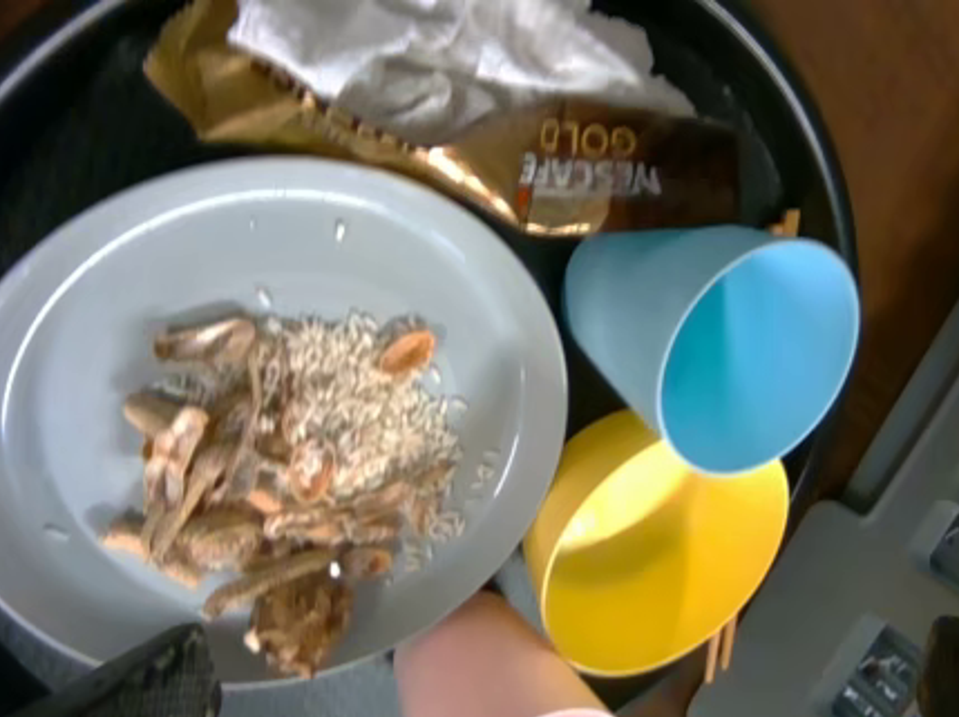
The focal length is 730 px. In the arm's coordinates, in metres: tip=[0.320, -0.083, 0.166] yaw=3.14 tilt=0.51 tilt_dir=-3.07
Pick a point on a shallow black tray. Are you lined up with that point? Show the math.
Shallow black tray: pixel (59, 132)
Spot straight below the gripper: (314, 317)
Error right in the picture ≈ -0.055 m
Error up in the picture ≈ 0.057 m
Picture right, in the arm's axes = (cos(yaw), sin(yaw)) = (cos(3.14), sin(3.14)) = (-1.000, 0.002)
Picture up, in the arm's axes = (-sin(yaw), cos(yaw)) = (-0.002, -1.000)
Move = error right × picture right + error up × picture up = -0.055 × (-1.000, 0.002) + 0.057 × (-0.002, -1.000) = (0.055, -0.057) m
Goal = tip + move = (0.320, -0.083) + (0.055, -0.057) = (0.375, -0.140) m
Distance to move = √(0.055² + (-0.057)²) = 0.079 m
Lined up (within 0.02 m)? 0.079 ≥ 0.02, so no
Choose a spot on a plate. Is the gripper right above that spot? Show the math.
Plate: pixel (291, 237)
Spot straight below the gripper: (314, 317)
Error right in the picture ≈ -0.003 m
Error up in the picture ≈ 0.026 m
Picture right, in the arm's axes = (cos(yaw), sin(yaw)) = (cos(3.14), sin(3.14)) = (-1.000, 0.002)
Picture up, in the arm's axes = (-sin(yaw), cos(yaw)) = (-0.002, -1.000)
Move = error right × picture right + error up × picture up = -0.003 × (-1.000, 0.002) + 0.026 × (-0.002, -1.000) = (0.003, -0.026) m
Goal = tip + move = (0.320, -0.083) + (0.003, -0.026) = (0.323, -0.109) m
Distance to move = √(0.003² + (-0.026)²) = 0.026 m
Lined up (within 0.02 m)? 0.026 ≥ 0.02, so no
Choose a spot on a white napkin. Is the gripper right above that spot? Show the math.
White napkin: pixel (425, 65)
Spot straight below the gripper: (314, 317)
Error right in the picture ≈ 0.030 m
Error up in the picture ≈ 0.073 m
Picture right, in the arm's axes = (cos(yaw), sin(yaw)) = (cos(3.14), sin(3.14)) = (-1.000, 0.002)
Picture up, in the arm's axes = (-sin(yaw), cos(yaw)) = (-0.002, -1.000)
Move = error right × picture right + error up × picture up = 0.030 × (-1.000, 0.002) + 0.073 × (-0.002, -1.000) = (-0.030, -0.073) m
Goal = tip + move = (0.320, -0.083) + (-0.030, -0.073) = (0.290, -0.156) m
Distance to move = √((-0.030)² + (-0.073)²) = 0.079 m
Lined up (within 0.02 m)? 0.079 ≥ 0.02, so no
